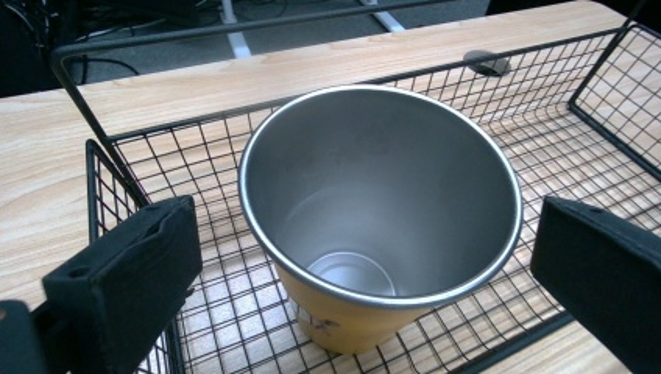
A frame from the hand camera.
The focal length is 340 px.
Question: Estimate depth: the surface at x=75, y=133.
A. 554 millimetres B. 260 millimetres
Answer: B.

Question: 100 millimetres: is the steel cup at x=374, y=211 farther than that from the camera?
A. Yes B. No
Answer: A.

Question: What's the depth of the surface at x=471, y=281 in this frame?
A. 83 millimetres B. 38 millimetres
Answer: A.

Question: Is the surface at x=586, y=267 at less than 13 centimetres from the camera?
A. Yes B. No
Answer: A.

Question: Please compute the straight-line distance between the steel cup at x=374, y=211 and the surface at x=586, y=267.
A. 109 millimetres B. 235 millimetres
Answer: A.

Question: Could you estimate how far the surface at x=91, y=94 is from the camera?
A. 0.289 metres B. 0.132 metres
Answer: A.

